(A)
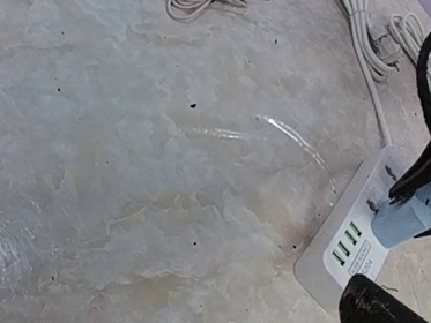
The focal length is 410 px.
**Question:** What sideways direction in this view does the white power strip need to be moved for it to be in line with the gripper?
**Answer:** Left

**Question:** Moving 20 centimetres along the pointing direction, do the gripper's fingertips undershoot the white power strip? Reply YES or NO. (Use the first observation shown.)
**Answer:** NO

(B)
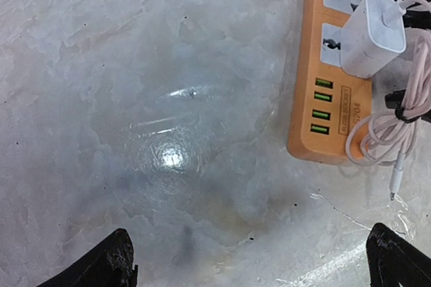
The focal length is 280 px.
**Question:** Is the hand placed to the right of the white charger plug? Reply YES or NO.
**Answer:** NO

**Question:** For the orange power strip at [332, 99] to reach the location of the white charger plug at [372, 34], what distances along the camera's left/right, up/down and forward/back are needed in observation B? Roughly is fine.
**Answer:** 2 centimetres right, 4 centimetres up, 3 centimetres back

